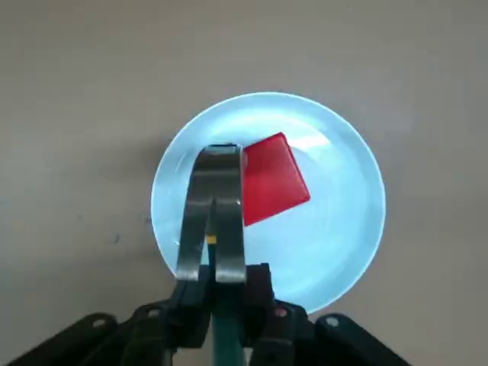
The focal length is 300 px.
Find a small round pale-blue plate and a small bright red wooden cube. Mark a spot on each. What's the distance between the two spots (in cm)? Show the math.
Small round pale-blue plate: at (336, 228), depth: about 24.8 cm
Small bright red wooden cube: at (272, 179), depth: about 19.7 cm
Offset in the image plane: about 7.1 cm
Depth offset = 24.8 - 19.7 = 5.1 cm
Straight-line distance = sqrt(offset in the image plane^2 + depth offset^2) = sqrt(7.1^2 + 5.1^2) = 8.7 cm
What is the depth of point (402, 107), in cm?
23.6
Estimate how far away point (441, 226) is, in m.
0.25
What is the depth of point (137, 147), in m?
0.25
